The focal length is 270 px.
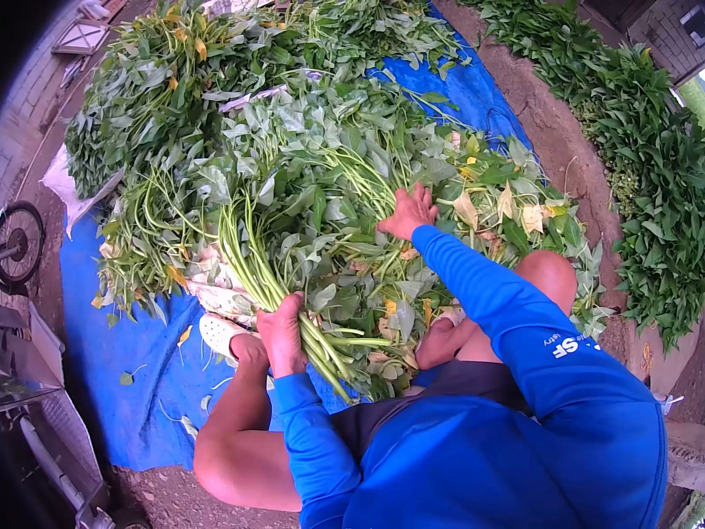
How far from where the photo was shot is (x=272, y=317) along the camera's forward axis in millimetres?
423

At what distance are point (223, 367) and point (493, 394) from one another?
29.87 inches

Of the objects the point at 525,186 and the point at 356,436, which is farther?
the point at 525,186

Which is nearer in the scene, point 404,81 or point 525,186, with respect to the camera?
point 525,186

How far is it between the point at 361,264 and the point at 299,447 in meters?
0.506

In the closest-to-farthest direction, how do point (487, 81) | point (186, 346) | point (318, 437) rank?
point (318, 437) → point (186, 346) → point (487, 81)

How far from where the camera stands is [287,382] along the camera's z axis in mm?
375

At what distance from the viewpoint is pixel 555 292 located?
0.344 meters

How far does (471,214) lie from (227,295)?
709mm

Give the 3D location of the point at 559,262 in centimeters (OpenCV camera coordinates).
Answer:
(33.5, -0.5, 34.8)

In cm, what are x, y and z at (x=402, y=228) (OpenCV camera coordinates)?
(10.0, -7.4, 54.4)

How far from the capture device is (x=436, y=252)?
1.507ft

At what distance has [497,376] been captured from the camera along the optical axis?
39.6 centimetres

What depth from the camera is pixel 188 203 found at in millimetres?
785

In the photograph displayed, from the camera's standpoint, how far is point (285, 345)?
0.390 meters

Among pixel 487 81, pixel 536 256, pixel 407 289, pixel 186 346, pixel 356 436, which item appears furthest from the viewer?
pixel 487 81

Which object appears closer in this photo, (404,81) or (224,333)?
(224,333)

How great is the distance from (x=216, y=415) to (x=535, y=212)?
0.920 meters

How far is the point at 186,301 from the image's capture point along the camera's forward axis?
0.766m

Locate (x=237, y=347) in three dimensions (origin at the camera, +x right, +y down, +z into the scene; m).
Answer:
(-0.313, 0.216, 0.657)

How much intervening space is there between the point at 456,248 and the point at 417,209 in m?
0.157

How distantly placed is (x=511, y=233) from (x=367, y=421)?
22.72 inches

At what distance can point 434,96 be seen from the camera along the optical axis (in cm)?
87.8
